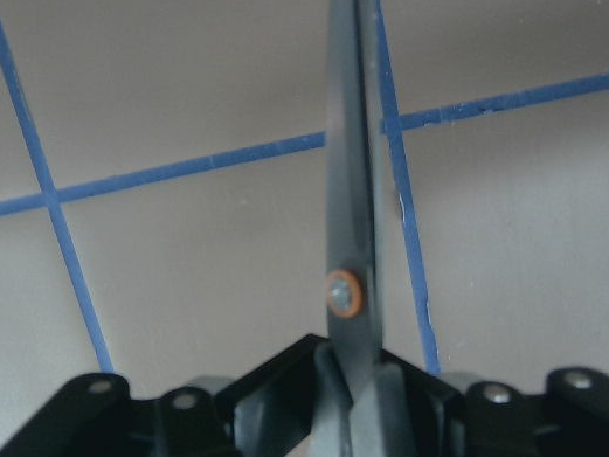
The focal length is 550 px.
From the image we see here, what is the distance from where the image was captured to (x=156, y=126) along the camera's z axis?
1.156 ft

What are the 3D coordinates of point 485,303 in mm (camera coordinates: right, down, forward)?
(124, 51, 378)

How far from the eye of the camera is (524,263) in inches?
14.53

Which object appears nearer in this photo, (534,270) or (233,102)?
(233,102)

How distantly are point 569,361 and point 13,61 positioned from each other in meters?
0.425

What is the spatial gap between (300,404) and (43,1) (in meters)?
0.316

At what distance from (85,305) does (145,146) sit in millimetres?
126

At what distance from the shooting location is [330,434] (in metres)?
0.131

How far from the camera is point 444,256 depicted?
37.0cm

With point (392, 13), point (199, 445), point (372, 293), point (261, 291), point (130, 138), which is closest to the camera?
point (199, 445)

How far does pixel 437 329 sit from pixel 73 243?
0.856ft

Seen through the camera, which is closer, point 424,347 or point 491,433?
point 491,433

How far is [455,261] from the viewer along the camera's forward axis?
37.0 centimetres

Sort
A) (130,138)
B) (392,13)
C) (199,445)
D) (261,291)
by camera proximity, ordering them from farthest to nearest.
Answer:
(261,291), (130,138), (392,13), (199,445)

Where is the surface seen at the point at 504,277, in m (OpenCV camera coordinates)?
(0.134, 0.033, 0.372)

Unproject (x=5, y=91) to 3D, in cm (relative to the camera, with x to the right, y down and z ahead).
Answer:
(-19.6, -9.0, 35.0)

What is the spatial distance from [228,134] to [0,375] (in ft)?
0.841

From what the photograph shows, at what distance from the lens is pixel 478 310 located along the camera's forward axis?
1.246ft

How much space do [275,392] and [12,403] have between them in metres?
0.379

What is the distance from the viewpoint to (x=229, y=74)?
0.341 metres

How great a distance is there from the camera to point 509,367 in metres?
0.391

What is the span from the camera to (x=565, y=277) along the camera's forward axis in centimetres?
37.1

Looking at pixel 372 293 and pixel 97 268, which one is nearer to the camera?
pixel 372 293
